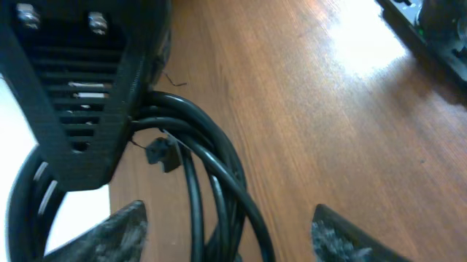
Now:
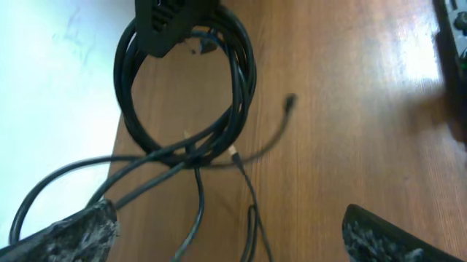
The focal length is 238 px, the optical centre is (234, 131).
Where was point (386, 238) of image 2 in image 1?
on the gripper
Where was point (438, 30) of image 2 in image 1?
[381, 9]
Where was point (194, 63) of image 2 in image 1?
hidden
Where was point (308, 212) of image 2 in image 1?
hidden
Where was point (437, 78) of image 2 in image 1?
[403, 51]
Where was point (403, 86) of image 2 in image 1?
[374, 71]
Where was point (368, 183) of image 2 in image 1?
[385, 180]
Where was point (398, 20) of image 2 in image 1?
[340, 13]
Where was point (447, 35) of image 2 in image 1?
[390, 9]
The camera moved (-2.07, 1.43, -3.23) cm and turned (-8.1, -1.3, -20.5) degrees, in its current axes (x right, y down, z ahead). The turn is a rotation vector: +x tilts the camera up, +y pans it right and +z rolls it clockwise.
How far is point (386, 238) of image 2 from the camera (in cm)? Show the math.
In image 1: it moves with the camera, so can't triangulate
Estimated depth ≈ 7.1 cm
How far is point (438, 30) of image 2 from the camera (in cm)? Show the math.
In image 1: (381, 9)
Lens distortion: small
Without the rotation = (381, 9) rotated by (8.1, 1.3, 20.5) degrees = (442, 29)
Parallax in x = 442 − 438 = 4 px, too small to triangulate
Estimated depth ≈ 40.9 cm
